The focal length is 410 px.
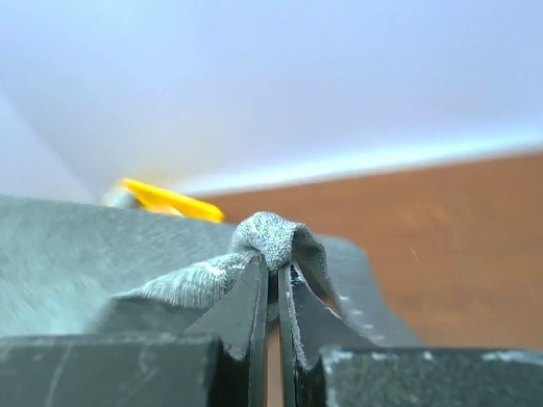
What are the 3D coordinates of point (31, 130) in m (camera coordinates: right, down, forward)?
(-0.604, -0.183, 1.038)

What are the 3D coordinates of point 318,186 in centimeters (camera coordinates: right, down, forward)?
(10.4, -3.7, 91.6)

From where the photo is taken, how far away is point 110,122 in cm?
97.4

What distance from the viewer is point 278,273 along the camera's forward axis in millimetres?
127

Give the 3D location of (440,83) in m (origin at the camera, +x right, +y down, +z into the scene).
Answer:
(0.310, -0.220, 0.750)

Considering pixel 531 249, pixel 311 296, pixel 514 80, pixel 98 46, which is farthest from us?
pixel 98 46

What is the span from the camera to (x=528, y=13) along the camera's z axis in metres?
0.638

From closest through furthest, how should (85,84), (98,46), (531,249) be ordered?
1. (531,249)
2. (98,46)
3. (85,84)

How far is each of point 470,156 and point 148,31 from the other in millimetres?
675

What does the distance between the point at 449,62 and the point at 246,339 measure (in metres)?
0.767

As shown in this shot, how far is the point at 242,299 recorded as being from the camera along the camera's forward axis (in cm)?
10.0

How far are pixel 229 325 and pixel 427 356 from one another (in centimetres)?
5.7

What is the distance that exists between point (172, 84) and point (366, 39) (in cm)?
40.1

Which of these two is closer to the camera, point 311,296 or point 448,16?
point 311,296

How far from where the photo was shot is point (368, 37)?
2.343 feet

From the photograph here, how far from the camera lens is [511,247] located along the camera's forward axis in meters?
0.654

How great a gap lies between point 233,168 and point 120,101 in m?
0.295

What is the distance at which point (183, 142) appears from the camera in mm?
974

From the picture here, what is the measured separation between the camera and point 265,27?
736 millimetres

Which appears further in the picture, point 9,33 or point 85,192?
point 85,192

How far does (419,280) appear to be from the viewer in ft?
2.206

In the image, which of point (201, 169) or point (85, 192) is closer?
point (201, 169)

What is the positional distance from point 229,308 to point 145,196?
0.999m
